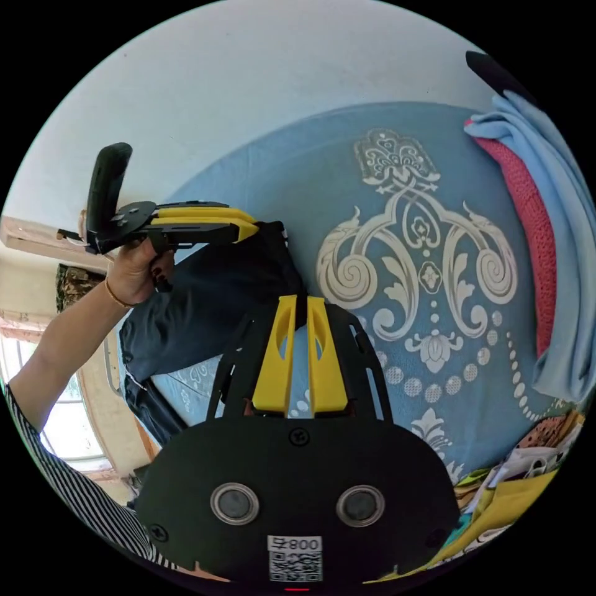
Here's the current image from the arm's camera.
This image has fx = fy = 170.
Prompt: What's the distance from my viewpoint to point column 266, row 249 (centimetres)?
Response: Looks like 16.3 cm.

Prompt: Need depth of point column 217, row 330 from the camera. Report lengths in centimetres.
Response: Estimated at 18.0 cm.

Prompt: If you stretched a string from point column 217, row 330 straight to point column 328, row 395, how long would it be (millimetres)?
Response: Approximately 155 mm.

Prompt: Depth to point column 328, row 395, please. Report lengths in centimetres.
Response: Looks like 6.2 cm.

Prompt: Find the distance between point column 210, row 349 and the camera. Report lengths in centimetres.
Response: Roughly 19.1 cm.

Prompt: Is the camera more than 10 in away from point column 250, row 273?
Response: Nope

